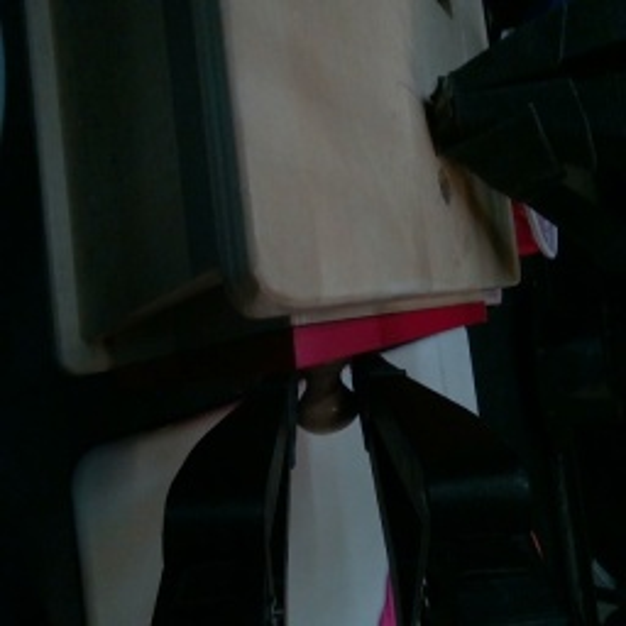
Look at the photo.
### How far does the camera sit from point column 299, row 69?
0.07 meters.

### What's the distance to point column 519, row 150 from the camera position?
I'd estimate 0.11 meters.

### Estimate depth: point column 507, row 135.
0.11 meters, roughly.

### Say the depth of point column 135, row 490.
About 0.13 meters.

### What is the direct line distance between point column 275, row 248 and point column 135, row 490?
Best guess: 0.10 meters.

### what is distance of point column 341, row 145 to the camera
It's 0.08 meters away.

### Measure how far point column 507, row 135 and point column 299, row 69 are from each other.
I get 0.07 meters.

